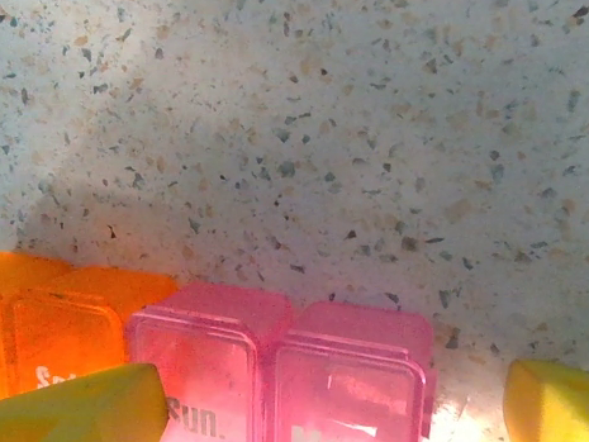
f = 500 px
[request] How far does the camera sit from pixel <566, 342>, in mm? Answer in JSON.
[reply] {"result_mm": 91}
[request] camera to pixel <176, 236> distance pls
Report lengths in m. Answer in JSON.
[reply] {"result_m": 0.115}
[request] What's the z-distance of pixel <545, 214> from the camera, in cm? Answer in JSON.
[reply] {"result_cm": 8.8}
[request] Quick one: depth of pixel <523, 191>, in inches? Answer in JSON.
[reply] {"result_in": 3.5}
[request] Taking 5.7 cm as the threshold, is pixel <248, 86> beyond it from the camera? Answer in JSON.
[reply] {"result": true}
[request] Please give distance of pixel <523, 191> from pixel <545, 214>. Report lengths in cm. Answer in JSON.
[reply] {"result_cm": 0.6}
